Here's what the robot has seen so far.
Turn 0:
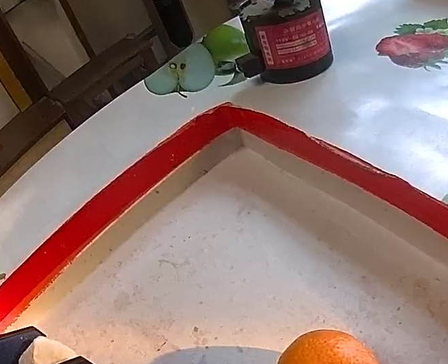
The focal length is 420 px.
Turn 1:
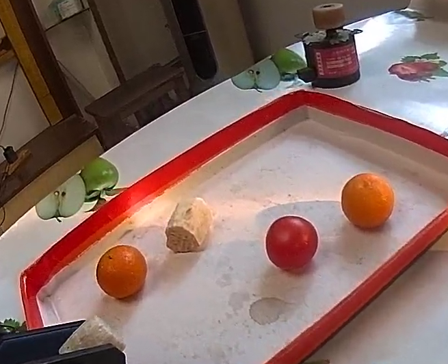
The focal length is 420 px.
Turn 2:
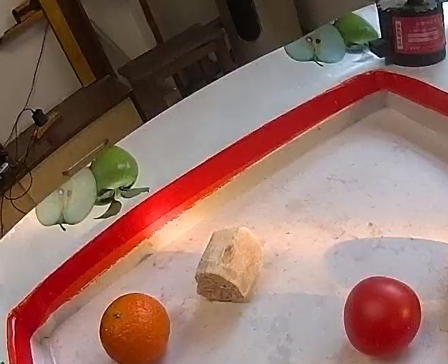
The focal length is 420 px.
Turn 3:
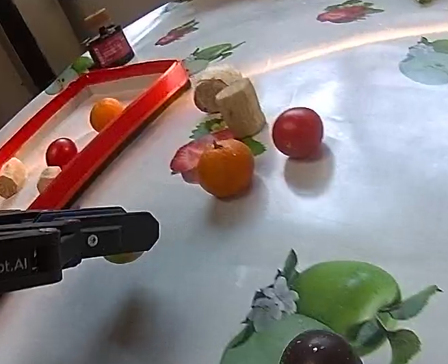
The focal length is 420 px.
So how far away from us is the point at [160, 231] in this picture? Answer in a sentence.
The camera sees the point at [160, 231] at a depth of 10 inches.
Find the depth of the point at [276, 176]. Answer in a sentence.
Looking through the camera, the point at [276, 176] is about 10 inches away.
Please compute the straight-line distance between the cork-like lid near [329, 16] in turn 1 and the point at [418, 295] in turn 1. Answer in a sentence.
Measured point to point, the cork-like lid near [329, 16] in turn 1 and the point at [418, 295] in turn 1 are 12 inches apart.
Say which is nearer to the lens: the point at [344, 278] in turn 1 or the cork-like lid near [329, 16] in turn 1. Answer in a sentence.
Between the point at [344, 278] in turn 1 and the cork-like lid near [329, 16] in turn 1, the one more in the foreground is the point at [344, 278] in turn 1.
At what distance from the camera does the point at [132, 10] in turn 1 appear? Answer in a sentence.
From where the picture was taken, the point at [132, 10] in turn 1 is about 82 inches away.
